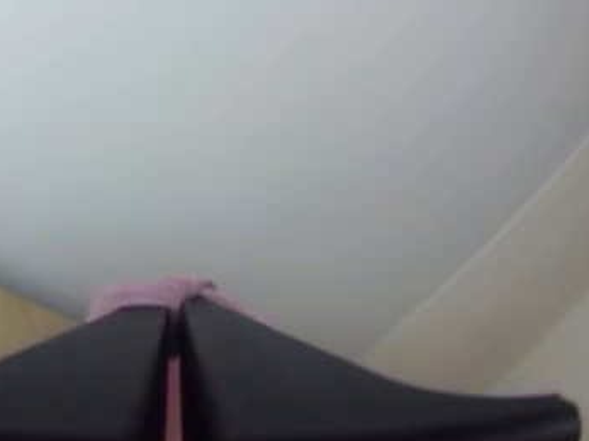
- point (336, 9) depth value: 696 mm
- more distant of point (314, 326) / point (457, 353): point (457, 353)
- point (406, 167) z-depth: 959 mm
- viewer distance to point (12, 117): 567 mm
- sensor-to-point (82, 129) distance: 621 mm
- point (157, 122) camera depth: 667 mm
